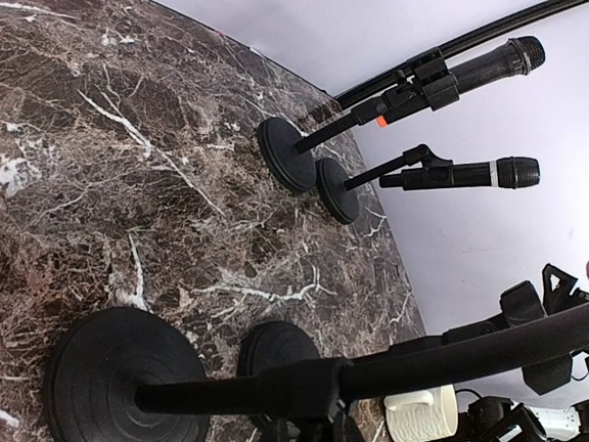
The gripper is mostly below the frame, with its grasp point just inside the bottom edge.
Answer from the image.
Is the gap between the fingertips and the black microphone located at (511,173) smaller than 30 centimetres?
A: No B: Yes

A: No

